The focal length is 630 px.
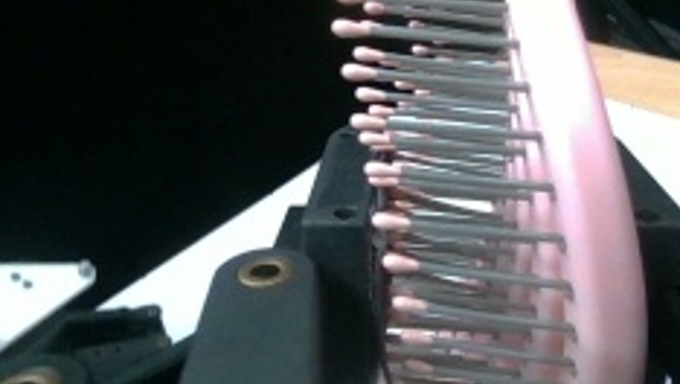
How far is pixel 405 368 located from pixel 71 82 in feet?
3.74

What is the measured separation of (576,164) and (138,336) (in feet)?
1.09

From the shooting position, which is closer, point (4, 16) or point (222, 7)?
point (4, 16)

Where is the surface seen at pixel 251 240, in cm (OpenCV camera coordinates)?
(-7.1, 3.8, 53.4)

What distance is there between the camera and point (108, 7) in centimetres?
108.6

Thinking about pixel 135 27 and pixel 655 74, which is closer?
pixel 655 74

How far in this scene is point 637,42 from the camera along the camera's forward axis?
1436 mm

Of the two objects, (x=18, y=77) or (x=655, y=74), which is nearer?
(x=655, y=74)

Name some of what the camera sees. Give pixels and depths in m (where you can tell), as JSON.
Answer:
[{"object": "bristles", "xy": [446, 184]}, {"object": "hairbrush", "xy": [582, 228], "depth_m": 0.069}]

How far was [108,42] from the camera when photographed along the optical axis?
1.11 metres

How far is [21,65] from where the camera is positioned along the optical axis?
106.0cm

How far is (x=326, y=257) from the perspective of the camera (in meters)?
0.08

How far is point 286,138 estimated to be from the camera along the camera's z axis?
1.36m

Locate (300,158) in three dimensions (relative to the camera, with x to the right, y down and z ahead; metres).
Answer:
(-0.082, -0.075, 1.399)

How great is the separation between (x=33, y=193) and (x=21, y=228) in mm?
67

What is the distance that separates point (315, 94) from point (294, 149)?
12.8 cm

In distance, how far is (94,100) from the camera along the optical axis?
113.8cm

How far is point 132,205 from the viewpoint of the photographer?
1.25 m
